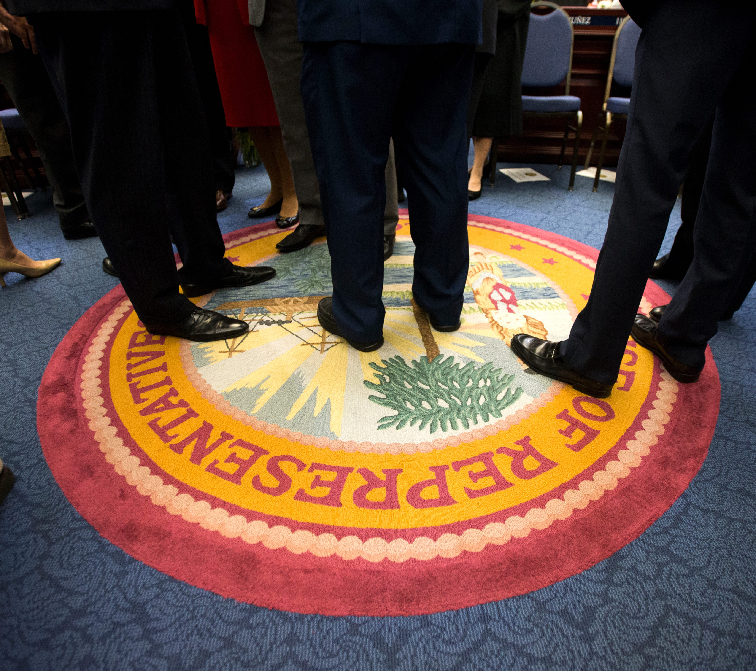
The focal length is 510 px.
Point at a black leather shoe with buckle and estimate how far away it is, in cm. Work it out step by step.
Location: (201, 327)
Edge pixels: (145, 327), (249, 326)
Size in pixels = sqrt((249 - 145)^2 + (327 - 326)^2) = 104 px
True size: about 28.6 cm
Distance from the camera = focal length * true size / size in pixels = 510 * 28.6 / 104 = 140.2 cm
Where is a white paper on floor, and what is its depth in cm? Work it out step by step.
Location: (524, 175)
Edge pixels: (499, 170), (548, 178)
Size in pixels = sqrt((548 - 499)^2 + (178 - 170)^2) = 50 px
True size: about 27.3 cm
Distance from the camera = focal length * true size / size in pixels = 510 * 27.3 / 50 = 278.5 cm
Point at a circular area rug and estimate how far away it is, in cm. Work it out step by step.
Location: (371, 436)
Edge pixels: (43, 442), (710, 431)
Size in pixels = sqrt((710 - 43)^2 + (442 - 431)^2) = 667 px
True size: about 142.8 cm
Distance from the camera = focal length * true size / size in pixels = 510 * 142.8 / 667 = 109.2 cm
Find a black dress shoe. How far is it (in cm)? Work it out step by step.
Location: (555, 364)
Edge pixels: (512, 337), (606, 396)
Size in pixels = sqrt((606 - 512)^2 + (396 - 337)^2) = 111 px
True size: about 27.3 cm
Distance from the camera = focal length * true size / size in pixels = 510 * 27.3 / 111 = 125.4 cm
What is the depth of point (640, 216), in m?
0.955
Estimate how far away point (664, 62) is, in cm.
86.7
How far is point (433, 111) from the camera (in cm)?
114.3
